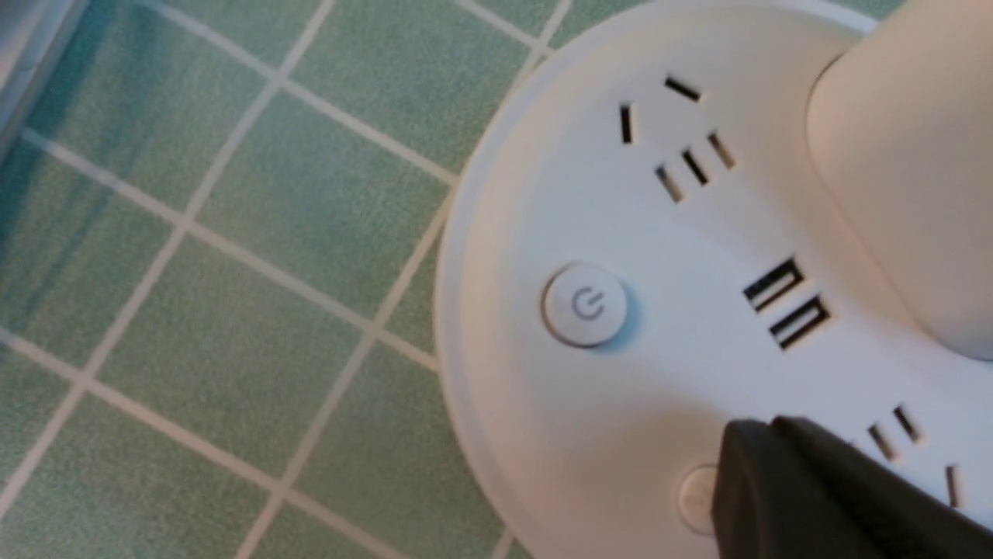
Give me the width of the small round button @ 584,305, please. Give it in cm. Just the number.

1.5

